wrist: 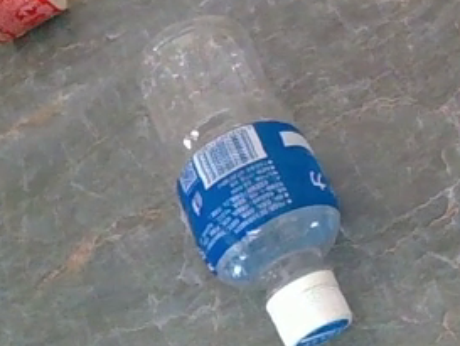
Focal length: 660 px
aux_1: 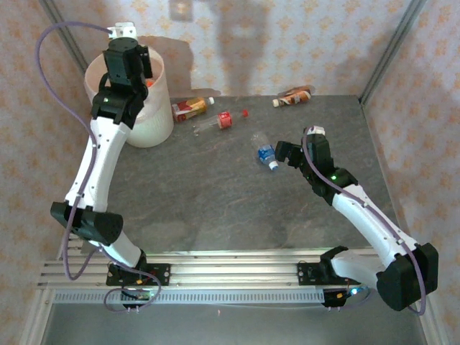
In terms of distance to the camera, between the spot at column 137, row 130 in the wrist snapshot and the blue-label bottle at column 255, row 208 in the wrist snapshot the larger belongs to the spot at column 137, row 130 in the wrist snapshot.
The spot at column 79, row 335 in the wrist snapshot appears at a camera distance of 350 millimeters.
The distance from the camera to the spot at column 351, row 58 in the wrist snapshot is 353 millimeters.
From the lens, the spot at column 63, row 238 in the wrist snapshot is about 376 millimeters away.
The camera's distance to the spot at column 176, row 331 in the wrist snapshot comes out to 332 millimeters.
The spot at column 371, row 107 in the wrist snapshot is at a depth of 338 millimeters.
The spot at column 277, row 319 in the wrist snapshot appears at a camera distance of 274 millimeters.
